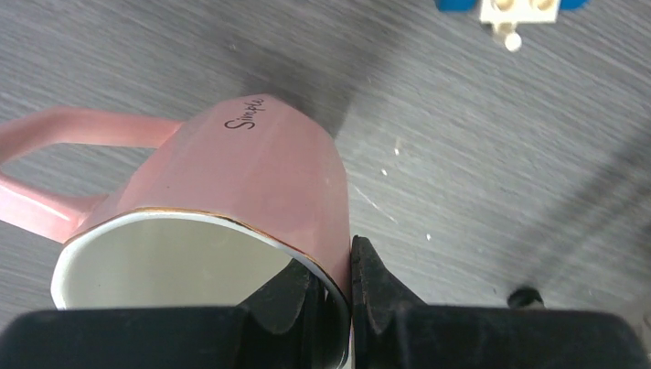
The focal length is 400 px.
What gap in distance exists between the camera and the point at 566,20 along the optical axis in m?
0.185

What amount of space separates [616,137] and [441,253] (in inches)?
4.72

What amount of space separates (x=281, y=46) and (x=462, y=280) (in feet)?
0.627

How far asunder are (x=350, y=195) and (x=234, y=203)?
14.6 cm

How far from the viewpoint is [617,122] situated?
207 mm

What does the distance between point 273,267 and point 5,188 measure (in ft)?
0.303

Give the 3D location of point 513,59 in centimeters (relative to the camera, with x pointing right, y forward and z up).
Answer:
(9.4, 19.5, 6.2)

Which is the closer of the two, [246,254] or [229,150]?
[229,150]

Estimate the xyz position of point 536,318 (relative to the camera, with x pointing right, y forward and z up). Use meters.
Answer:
(0.018, 0.032, -0.011)

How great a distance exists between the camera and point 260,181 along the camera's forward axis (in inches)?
4.34

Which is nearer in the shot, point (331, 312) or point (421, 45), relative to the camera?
point (331, 312)

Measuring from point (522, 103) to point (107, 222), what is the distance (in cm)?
19.8

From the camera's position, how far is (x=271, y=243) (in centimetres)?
9.5

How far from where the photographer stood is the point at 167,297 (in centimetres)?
14.7

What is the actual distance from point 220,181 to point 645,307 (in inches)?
8.91

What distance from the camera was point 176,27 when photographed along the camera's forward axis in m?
0.197

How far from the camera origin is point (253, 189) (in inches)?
4.19

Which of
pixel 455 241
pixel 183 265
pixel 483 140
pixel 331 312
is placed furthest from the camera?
pixel 455 241

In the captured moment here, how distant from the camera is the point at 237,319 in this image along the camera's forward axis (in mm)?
39

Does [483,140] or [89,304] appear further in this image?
[483,140]

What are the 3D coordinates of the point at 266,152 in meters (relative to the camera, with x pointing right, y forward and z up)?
(-0.018, 0.125, 0.010)

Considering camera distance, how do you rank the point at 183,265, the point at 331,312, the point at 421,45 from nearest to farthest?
the point at 331,312 < the point at 183,265 < the point at 421,45

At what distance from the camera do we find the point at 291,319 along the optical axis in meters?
0.073
